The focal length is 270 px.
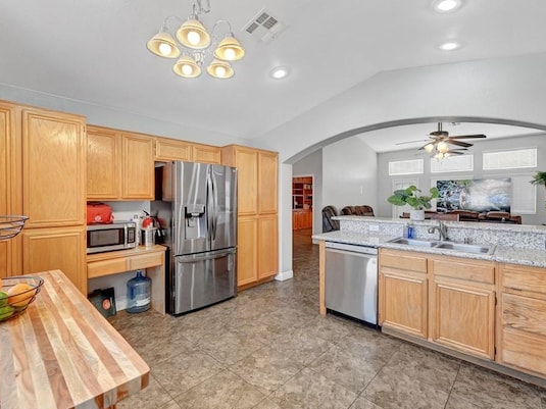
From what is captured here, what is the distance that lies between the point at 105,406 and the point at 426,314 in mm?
2682

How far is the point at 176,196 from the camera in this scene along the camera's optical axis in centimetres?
322

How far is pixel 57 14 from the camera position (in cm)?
203

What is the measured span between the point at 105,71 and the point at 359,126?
305 cm

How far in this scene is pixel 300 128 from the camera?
4.34 meters

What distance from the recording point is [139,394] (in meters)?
2.01

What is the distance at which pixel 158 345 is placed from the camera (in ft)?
8.66

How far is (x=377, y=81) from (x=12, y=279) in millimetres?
3977

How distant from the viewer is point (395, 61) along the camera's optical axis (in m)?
3.17

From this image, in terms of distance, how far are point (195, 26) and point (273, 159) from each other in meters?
3.05

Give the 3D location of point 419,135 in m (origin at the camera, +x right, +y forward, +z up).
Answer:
(4.11, 7.70, 1.95)

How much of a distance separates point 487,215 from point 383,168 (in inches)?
156

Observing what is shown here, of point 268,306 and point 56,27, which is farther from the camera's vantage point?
point 268,306

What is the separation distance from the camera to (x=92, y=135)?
2.92 m

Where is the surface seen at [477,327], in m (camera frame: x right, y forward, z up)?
(1.69, 2.32, -1.02)

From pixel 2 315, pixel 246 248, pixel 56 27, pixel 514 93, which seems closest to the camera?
pixel 2 315

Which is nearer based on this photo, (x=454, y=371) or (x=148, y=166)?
(x=454, y=371)

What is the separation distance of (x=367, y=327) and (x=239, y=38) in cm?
327

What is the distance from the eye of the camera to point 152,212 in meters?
3.62

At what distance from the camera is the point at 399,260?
2.72 metres

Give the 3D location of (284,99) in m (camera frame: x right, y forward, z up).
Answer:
(0.15, 3.86, 1.49)

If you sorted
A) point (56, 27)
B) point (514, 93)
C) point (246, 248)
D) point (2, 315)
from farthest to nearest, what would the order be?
1. point (246, 248)
2. point (514, 93)
3. point (56, 27)
4. point (2, 315)
